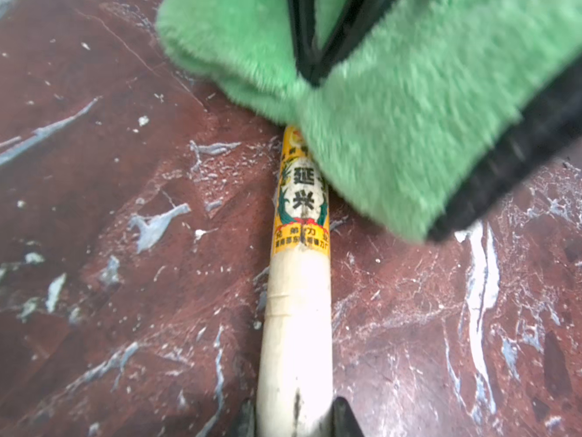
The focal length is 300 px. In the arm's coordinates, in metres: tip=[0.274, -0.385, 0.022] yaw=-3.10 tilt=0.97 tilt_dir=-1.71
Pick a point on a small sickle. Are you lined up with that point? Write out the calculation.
Small sickle: pixel (295, 345)
Where the gripper would land if it went straight down: (293, 409)
Offset right in the image ≈ -0.003 m
Offset up in the image ≈ 0.016 m
Image right, in the arm's axes = (cos(yaw), sin(yaw)) = (cos(-3.10), sin(-3.10)) = (-0.999, -0.042)
Image up, in the arm's axes = (-sin(yaw), cos(yaw)) = (0.042, -0.999)
Move = offset right · image right + offset up · image up = -0.003 · (-0.999, -0.042) + 0.016 · (0.042, -0.999) = (0.004, -0.016) m
Goal = tip + move = (0.274, -0.385) + (0.004, -0.016) = (0.278, -0.401) m
Length of the move = √(0.004² + (-0.016)²) = 0.016 m
Lined up (within 0.02 m)? 0.016 < 0.02, so yes
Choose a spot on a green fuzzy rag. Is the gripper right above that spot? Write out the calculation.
Green fuzzy rag: pixel (397, 116)
Where the gripper would land if it went straight down: (293, 409)
Offset right in the image ≈ 0.019 m
Offset up in the image ≈ 0.074 m
Image right, in the arm's axes = (cos(yaw), sin(yaw)) = (cos(-3.10), sin(-3.10)) = (-0.999, -0.042)
Image up, in the arm's axes = (-sin(yaw), cos(yaw)) = (0.042, -0.999)
Move = offset right · image right + offset up · image up = 0.019 · (-0.999, -0.042) + 0.074 · (0.042, -0.999) = (-0.016, -0.075) m
Goal = tip + move = (0.274, -0.385) + (-0.016, -0.075) = (0.258, -0.460) m
Length of the move = √((-0.016)² + (-0.075)²) = 0.077 m
Lined up (within 0.02 m)? 0.077 ≥ 0.02, so no
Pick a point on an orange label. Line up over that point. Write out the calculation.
Orange label: pixel (301, 199)
Where the gripper would land if it went straight down: (293, 409)
Offset right in the image ≈ -0.001 m
Offset up in the image ≈ 0.066 m
Image right, in the arm's axes = (cos(yaw), sin(yaw)) = (cos(-3.10), sin(-3.10)) = (-0.999, -0.042)
Image up, in the arm's axes = (-sin(yaw), cos(yaw)) = (0.042, -0.999)
Move = offset right · image right + offset up · image up = -0.001 · (-0.999, -0.042) + 0.066 · (0.042, -0.999) = (0.004, -0.066) m
Goal = tip + move = (0.274, -0.385) + (0.004, -0.066) = (0.278, -0.451) m
Length of the move = √(0.004² + (-0.066)²) = 0.066 m
Lined up before the move (within 0.02 m)? 0.066 ≥ 0.02, so no
